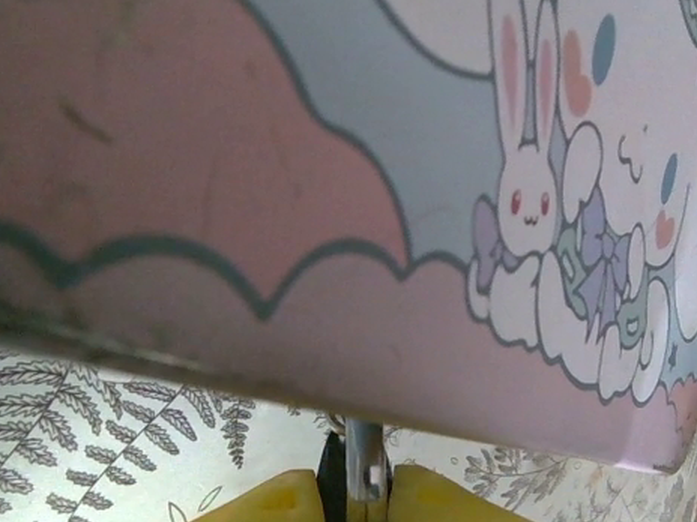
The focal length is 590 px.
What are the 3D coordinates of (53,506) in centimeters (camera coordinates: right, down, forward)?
(-5.4, 4.5, 10.4)

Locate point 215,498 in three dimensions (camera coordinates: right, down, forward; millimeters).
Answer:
(-30, 54, 131)

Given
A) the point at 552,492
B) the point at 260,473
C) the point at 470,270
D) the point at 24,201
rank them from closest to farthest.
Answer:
the point at 24,201, the point at 470,270, the point at 260,473, the point at 552,492

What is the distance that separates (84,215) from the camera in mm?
35

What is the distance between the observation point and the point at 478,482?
22.3 centimetres

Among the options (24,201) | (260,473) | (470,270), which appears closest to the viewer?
(24,201)

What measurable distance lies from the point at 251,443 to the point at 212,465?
0.011 m

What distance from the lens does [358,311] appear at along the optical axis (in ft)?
0.165

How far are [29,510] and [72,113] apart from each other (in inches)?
3.70

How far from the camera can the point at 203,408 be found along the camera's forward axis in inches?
4.93

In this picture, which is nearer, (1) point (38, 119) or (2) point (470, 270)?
(1) point (38, 119)

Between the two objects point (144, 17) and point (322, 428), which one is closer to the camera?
point (144, 17)

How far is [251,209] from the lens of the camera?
42mm

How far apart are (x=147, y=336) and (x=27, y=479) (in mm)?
82

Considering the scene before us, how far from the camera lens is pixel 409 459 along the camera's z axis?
18.7 centimetres

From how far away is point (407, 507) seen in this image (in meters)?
0.076

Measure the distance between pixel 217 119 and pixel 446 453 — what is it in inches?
7.29

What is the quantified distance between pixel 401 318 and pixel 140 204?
2.6 centimetres

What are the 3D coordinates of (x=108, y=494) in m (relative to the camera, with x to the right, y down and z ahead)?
(-0.047, 0.046, 0.112)

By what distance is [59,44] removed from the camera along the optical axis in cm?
3.4

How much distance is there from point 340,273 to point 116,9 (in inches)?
0.96

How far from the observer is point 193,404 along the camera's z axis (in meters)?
0.123

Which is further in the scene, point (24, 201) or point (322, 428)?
point (322, 428)
